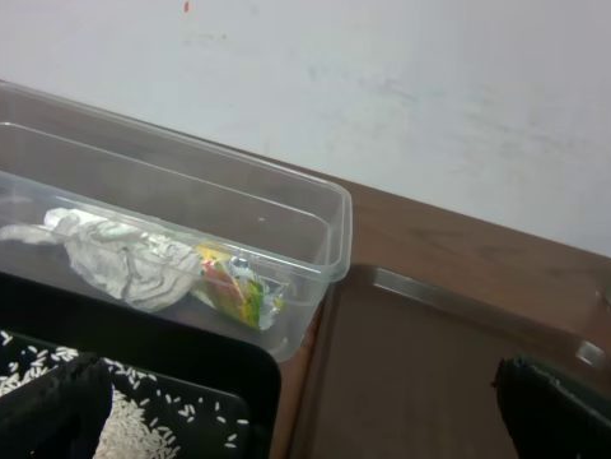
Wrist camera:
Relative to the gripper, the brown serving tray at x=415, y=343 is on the right.
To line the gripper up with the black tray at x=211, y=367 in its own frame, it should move 6 centimetres to the left and 12 centimetres down.
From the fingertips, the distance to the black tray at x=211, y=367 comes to 19 centimetres.
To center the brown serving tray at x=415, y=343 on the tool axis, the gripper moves 10 centimetres to the right and 18 centimetres down.
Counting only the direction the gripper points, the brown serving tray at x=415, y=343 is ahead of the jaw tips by 21 centimetres.
